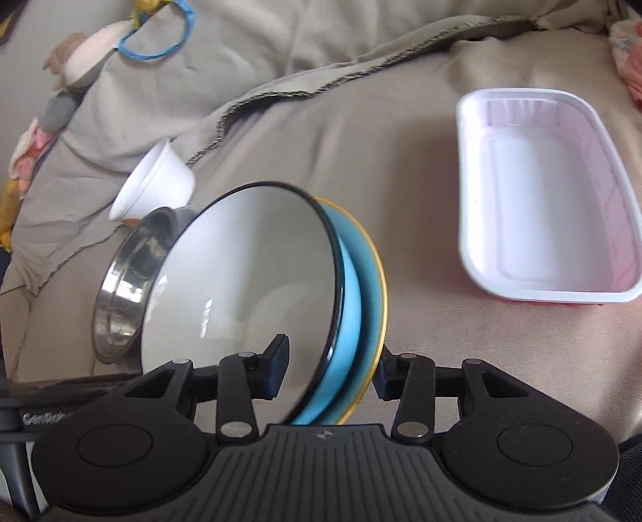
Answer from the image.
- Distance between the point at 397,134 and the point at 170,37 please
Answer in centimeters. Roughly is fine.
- 45 cm.
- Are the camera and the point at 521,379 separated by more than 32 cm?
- No.
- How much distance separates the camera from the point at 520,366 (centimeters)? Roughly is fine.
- 14 cm.
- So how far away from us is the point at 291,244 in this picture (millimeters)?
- 148 mm.
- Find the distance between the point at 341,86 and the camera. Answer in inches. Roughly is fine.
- 14 in.
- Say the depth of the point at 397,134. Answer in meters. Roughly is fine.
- 0.26 m.
